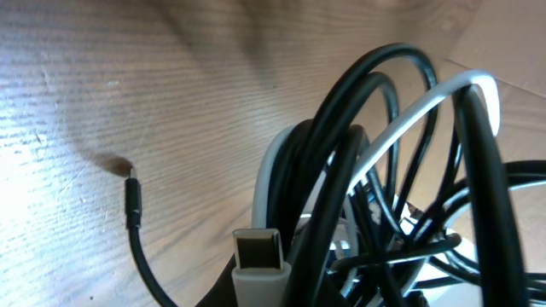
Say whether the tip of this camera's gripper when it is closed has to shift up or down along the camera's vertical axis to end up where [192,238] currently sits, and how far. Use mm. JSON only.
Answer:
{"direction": "down", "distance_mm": 38}

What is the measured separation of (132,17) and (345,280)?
0.144m

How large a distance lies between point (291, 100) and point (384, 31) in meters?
0.149

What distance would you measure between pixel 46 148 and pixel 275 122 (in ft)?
0.502

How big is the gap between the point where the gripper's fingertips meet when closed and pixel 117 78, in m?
0.092

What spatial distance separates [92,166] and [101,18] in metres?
0.065

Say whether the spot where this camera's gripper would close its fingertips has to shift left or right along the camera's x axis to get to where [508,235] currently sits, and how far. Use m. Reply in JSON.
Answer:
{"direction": "right", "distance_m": 0.051}

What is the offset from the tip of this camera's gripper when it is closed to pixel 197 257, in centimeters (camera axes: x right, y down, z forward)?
(-7.2, 6.5, 16.6)

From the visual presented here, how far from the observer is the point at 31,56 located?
3.49 inches

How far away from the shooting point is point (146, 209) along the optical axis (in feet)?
0.557

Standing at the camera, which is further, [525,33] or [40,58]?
[525,33]

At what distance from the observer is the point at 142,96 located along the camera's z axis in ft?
0.412

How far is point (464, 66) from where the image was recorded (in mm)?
678

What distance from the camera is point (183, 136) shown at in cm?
15.9

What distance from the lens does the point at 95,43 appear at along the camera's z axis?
100 millimetres

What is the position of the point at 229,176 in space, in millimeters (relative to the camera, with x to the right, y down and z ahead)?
(-36, 18, 222)

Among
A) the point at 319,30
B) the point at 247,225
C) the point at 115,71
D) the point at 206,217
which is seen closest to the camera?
the point at 115,71

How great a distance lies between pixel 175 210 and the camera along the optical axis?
19.2 cm

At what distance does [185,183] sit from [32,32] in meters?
0.116

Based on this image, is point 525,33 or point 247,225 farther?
point 525,33

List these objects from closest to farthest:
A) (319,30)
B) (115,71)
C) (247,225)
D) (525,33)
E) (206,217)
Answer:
(115,71), (319,30), (206,217), (247,225), (525,33)

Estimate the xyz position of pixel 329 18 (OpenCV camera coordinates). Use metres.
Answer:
(0.040, -0.100, 0.203)

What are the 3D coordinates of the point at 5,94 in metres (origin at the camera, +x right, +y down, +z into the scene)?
(-0.087, -0.019, 0.089)

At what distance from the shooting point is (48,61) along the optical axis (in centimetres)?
9.2

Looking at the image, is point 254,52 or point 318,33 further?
point 318,33

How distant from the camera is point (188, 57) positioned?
0.434 ft

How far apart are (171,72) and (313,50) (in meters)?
0.120
